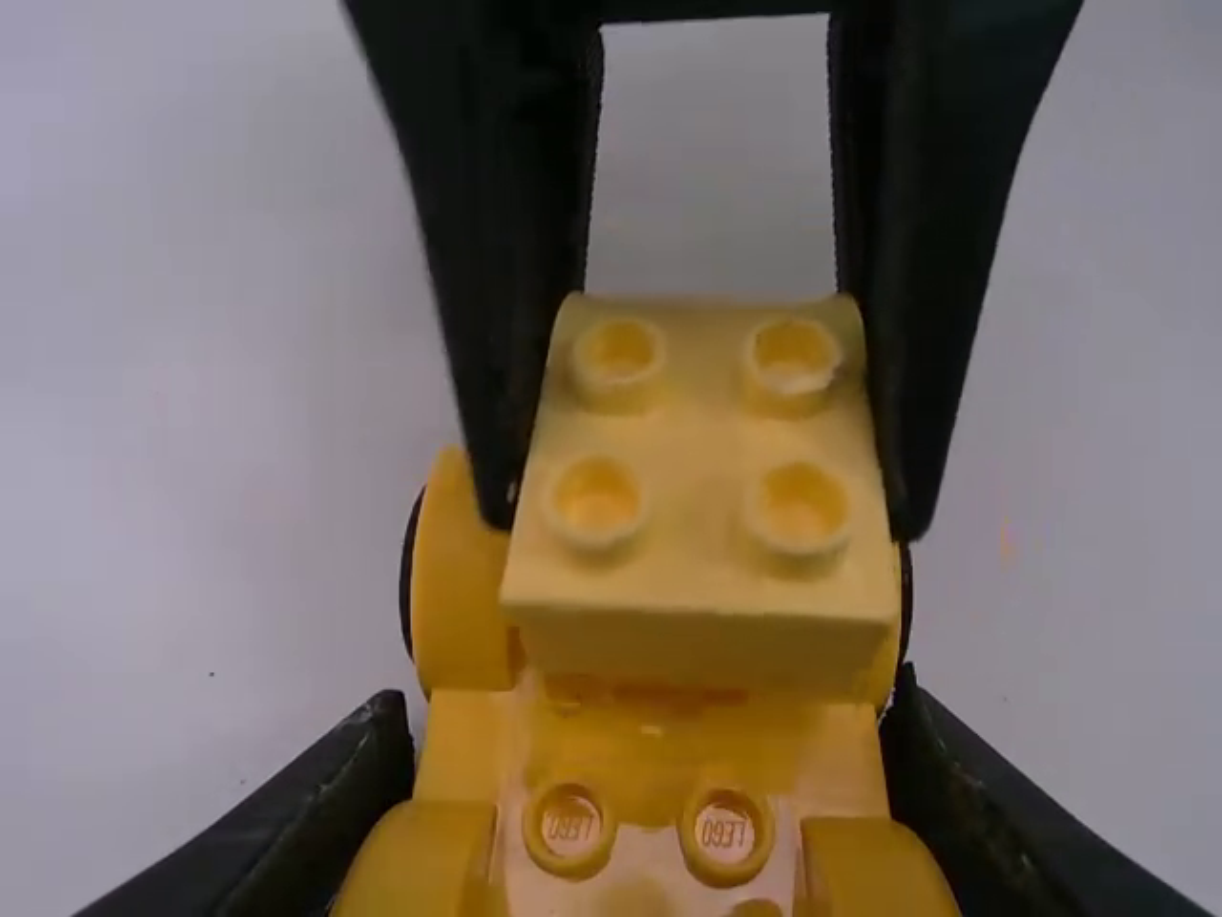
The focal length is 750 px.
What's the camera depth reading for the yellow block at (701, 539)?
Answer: It's 6.5 cm away.
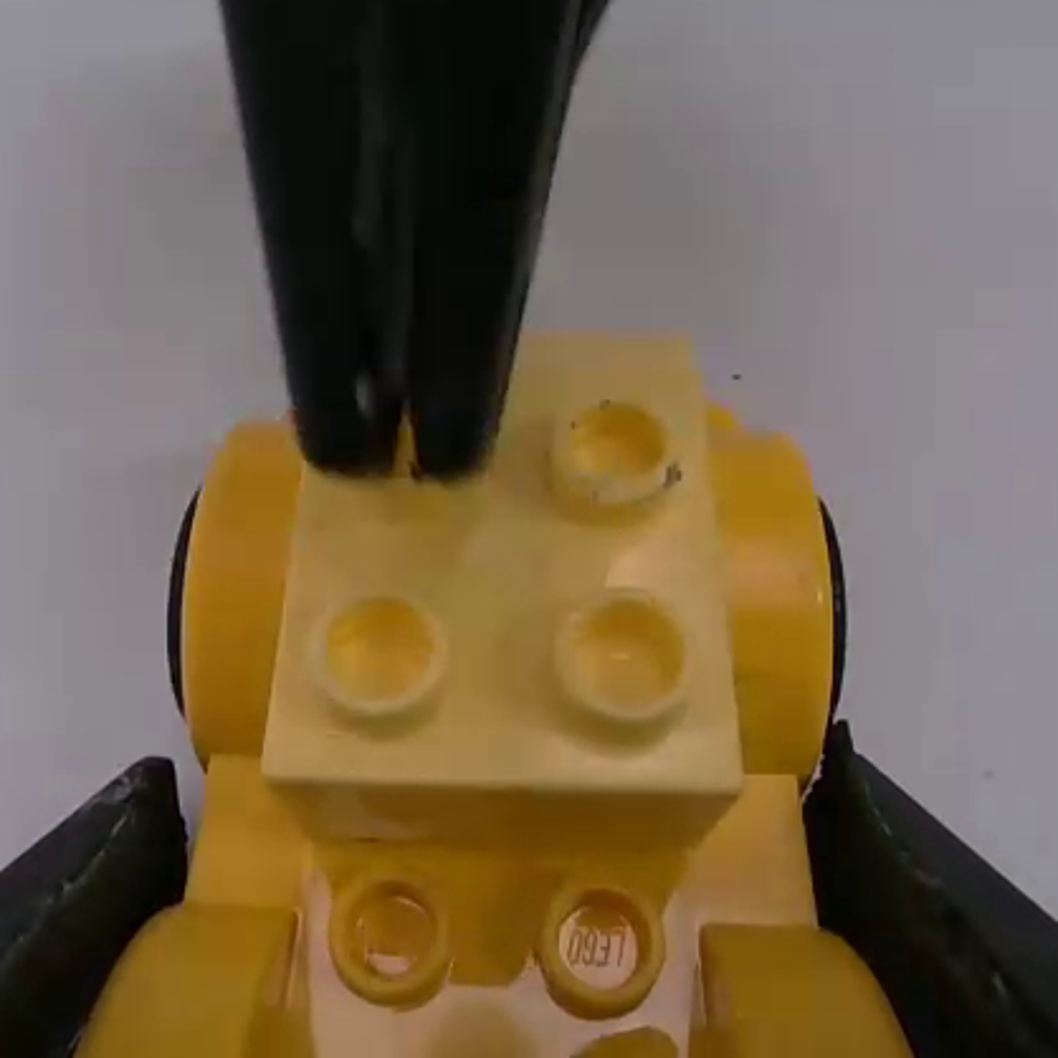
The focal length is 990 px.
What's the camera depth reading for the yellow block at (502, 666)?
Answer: It's 7.0 cm away.
